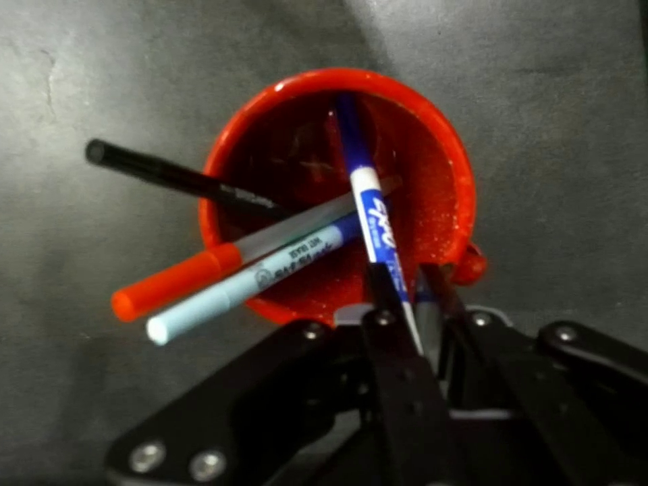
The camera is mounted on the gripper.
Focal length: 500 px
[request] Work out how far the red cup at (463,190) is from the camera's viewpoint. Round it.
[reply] Depth: 18 cm.
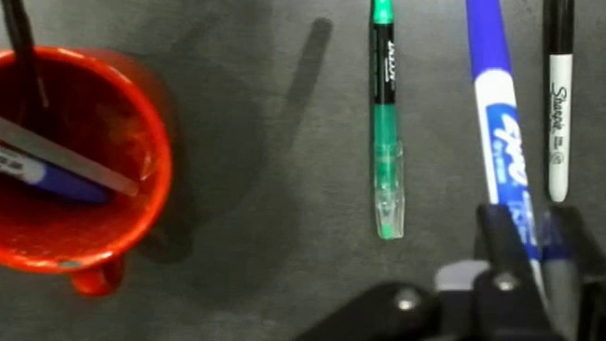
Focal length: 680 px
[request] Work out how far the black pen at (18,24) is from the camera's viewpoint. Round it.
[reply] Depth: 25 cm.
